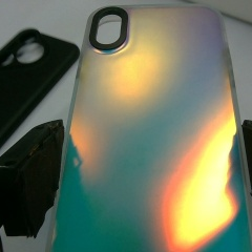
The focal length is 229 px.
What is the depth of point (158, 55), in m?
0.097
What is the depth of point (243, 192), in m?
0.075
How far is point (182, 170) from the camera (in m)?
0.078
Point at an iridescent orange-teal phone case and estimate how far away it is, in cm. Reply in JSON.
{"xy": [149, 130], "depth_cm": 8.4}
